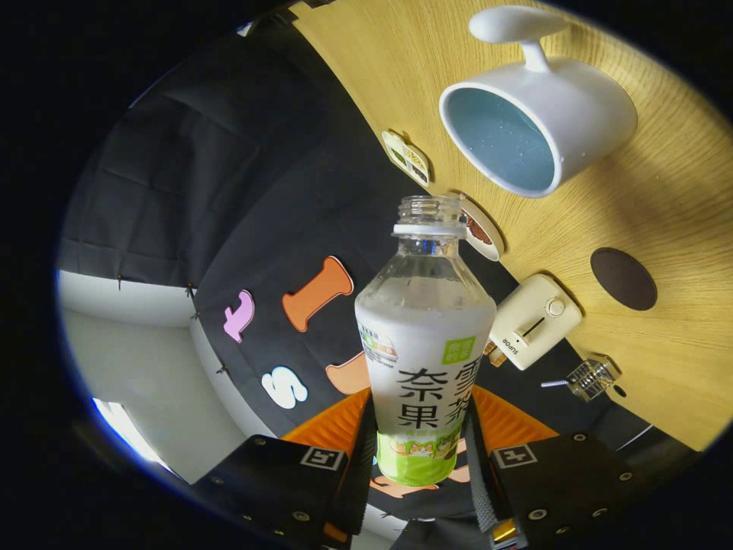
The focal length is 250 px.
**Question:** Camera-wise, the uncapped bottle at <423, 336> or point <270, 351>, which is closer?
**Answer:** uncapped bottle at <423, 336>

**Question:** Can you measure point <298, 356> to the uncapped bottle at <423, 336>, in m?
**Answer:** 0.915

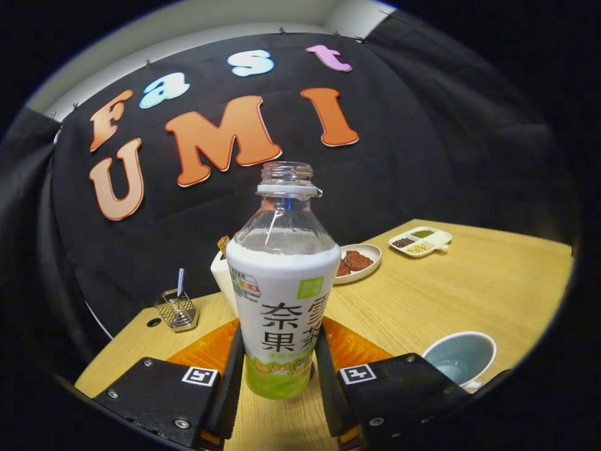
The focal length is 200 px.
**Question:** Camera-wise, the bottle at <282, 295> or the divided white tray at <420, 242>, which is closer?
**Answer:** bottle

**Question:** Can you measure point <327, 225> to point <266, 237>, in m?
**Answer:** 0.606

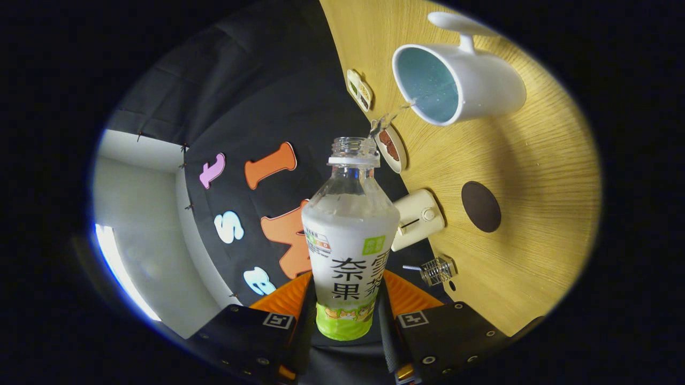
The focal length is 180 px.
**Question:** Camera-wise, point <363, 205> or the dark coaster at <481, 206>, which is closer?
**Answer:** point <363, 205>

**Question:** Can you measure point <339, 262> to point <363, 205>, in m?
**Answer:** 0.038

